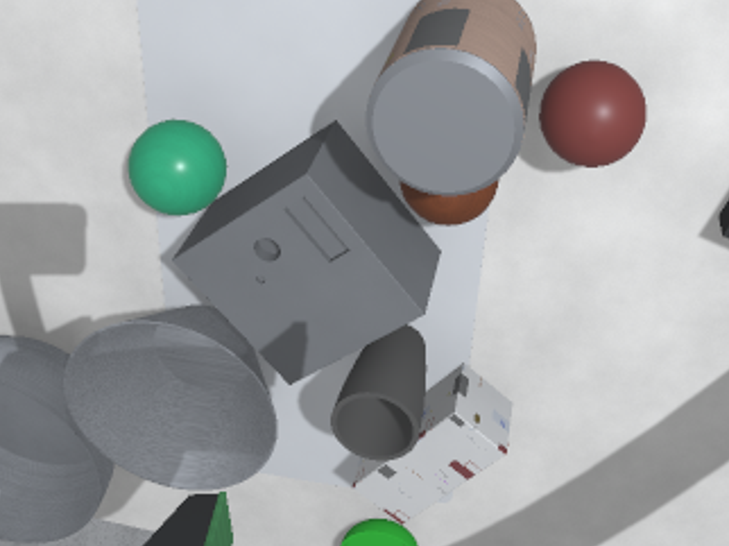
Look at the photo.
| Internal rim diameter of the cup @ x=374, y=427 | 4.8 centimeters |
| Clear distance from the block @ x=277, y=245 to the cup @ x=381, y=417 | 1.8 centimeters |
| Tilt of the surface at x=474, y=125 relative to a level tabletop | 0° |
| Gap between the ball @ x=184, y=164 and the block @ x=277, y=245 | 0.6 centimeters |
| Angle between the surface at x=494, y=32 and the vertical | 0° |
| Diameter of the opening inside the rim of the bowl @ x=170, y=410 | 13.8 centimeters |
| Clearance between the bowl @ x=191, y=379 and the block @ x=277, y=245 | 1.1 centimeters |
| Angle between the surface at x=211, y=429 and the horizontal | 62° |
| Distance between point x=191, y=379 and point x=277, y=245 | 18.4 centimeters |
